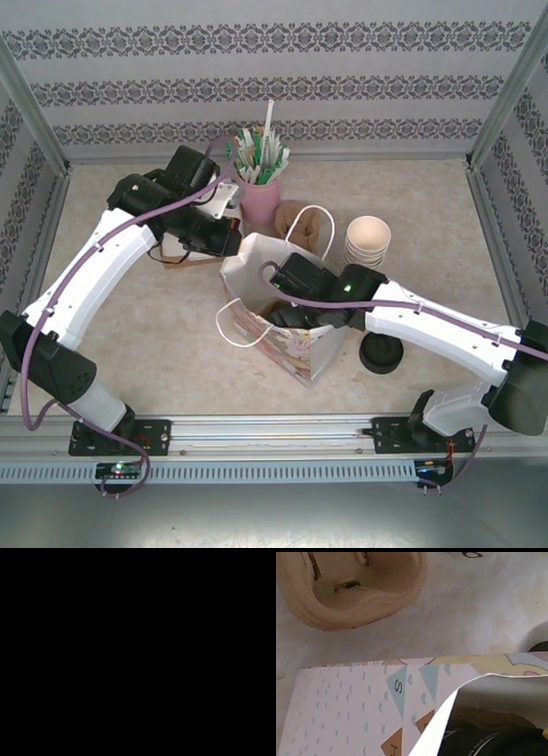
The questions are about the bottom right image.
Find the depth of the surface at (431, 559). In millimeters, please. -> 397 millimeters, roughly.
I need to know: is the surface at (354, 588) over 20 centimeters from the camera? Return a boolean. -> true
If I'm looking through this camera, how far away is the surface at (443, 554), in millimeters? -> About 403 millimeters from the camera.
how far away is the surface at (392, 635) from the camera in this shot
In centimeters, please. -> It's roughly 37.2 centimeters from the lens.
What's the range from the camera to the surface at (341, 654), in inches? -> Roughly 13.7 inches.
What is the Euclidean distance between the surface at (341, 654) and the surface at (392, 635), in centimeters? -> Roughly 5.2 centimeters.
